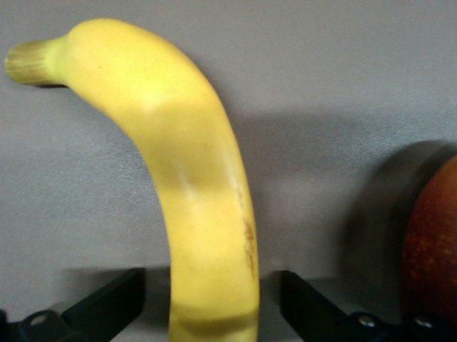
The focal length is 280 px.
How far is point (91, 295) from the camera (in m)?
0.111
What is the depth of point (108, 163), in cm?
13.4
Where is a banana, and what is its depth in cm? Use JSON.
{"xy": [203, 200], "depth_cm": 9.5}
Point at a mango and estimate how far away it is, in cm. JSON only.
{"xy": [431, 249], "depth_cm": 9.6}
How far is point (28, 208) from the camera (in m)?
0.135
